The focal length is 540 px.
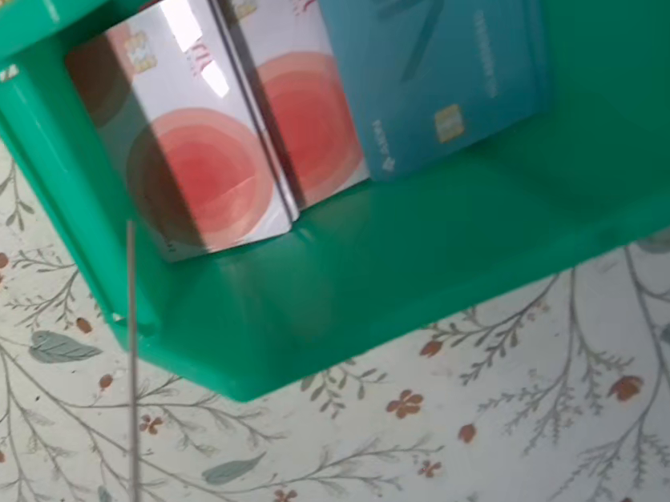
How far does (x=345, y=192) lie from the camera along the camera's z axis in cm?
21.7

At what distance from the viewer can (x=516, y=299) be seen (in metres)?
0.286

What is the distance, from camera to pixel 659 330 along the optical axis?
1.039ft

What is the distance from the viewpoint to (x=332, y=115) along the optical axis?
0.662 ft

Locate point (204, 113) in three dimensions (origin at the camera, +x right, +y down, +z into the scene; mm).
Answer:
(-44, -45, 184)

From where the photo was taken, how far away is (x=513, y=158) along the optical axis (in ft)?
0.666

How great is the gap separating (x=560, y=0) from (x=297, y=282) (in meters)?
0.108

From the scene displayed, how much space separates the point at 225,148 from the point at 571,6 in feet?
0.348

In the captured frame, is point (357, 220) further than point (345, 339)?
Yes

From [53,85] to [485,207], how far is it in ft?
0.451

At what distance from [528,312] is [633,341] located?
57 millimetres

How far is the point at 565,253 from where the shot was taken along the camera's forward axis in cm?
17.3

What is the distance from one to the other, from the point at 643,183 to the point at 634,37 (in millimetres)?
35

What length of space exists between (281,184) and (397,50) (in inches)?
2.12

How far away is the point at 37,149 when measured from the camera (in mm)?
148

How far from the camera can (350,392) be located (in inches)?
11.11

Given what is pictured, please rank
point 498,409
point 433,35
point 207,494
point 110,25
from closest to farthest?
point 110,25 → point 433,35 → point 207,494 → point 498,409

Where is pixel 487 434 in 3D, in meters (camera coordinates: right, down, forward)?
(0.071, 0.088, 0.320)

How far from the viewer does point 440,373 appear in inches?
11.50

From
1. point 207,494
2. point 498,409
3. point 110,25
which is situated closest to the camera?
point 110,25

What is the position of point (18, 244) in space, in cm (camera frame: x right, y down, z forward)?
(-12.8, -0.3, 19.6)

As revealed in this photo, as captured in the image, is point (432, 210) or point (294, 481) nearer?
point (432, 210)
